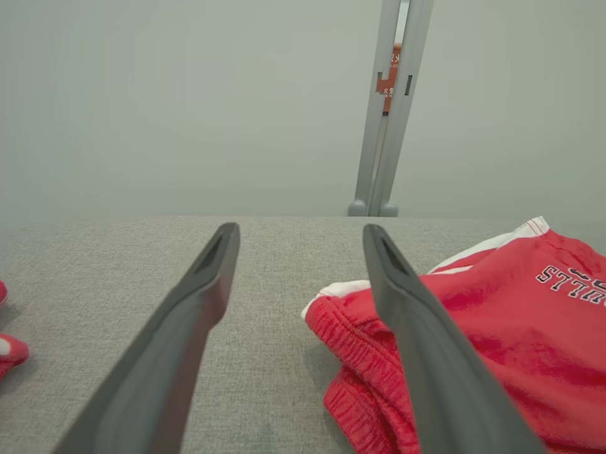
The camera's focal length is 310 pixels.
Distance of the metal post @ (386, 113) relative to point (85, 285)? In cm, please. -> Roughly 55.2 centimetres
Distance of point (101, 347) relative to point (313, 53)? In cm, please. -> Roughly 52.4 centimetres
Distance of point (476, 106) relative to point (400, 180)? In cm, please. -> Roughly 19.3 centimetres
